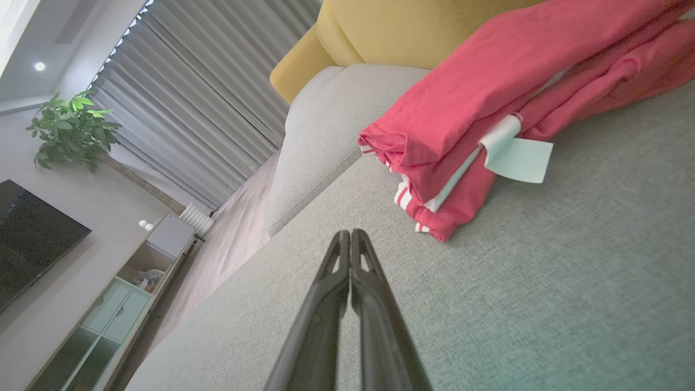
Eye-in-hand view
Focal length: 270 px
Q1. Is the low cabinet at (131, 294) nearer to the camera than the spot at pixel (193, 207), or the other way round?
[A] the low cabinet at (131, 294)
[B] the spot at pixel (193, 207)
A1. A

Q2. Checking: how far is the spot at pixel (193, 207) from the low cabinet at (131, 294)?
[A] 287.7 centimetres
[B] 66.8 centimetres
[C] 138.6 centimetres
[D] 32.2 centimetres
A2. C

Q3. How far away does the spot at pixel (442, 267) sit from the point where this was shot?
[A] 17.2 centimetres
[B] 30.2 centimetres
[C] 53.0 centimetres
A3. A

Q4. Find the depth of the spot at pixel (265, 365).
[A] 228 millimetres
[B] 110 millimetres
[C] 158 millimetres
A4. A

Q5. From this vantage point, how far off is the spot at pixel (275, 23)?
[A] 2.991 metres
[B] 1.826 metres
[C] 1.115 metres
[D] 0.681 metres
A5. A

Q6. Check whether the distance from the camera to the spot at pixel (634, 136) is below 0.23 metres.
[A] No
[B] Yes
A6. B

